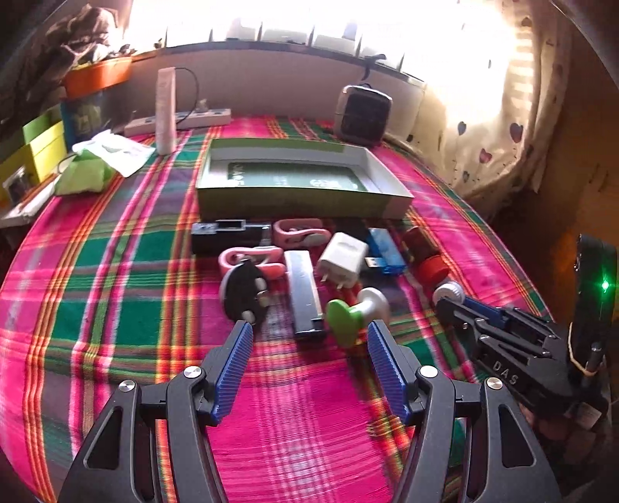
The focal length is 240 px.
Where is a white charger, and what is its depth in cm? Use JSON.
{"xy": [340, 260], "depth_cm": 18.4}
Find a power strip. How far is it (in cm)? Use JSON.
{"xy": [218, 116], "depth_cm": 42.1}
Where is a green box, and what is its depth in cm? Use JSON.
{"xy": [246, 177], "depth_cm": 28.1}
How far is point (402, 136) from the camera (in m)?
0.648
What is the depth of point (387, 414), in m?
0.125
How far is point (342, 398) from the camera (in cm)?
13.0
